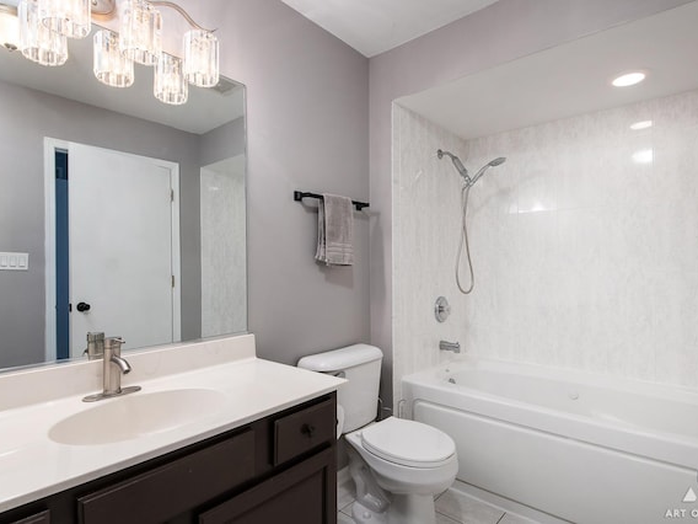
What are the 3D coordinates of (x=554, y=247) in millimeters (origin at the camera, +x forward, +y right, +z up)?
(2537, 1410, 98)

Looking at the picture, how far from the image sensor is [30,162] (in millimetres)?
1186

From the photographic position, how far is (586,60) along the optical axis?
1788 mm

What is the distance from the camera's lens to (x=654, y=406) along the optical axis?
203cm

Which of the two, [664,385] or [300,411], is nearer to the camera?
[300,411]

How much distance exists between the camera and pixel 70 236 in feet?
4.11

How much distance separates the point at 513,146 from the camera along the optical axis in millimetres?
2726

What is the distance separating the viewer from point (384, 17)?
2.02m

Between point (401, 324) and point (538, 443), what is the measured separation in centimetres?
95

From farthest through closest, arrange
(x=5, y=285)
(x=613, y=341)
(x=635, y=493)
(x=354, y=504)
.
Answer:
(x=613, y=341)
(x=354, y=504)
(x=635, y=493)
(x=5, y=285)

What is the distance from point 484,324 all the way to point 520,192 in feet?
3.31

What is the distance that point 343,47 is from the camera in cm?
225

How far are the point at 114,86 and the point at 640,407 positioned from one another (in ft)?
9.70

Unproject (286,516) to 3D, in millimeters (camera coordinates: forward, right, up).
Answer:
(1156, -187, -771)

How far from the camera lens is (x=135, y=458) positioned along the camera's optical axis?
0.83 m

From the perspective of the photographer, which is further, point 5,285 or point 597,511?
point 597,511

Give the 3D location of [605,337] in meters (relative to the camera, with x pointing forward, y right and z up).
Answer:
(2.34, 1.62, -0.48)

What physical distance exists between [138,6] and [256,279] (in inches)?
42.9

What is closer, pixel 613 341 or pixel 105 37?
pixel 105 37

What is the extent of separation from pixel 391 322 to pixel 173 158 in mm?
1471

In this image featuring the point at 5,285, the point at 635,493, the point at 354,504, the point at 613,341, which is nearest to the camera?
the point at 5,285

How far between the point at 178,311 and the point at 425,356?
1619 millimetres

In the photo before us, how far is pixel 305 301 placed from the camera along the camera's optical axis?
78.9 inches
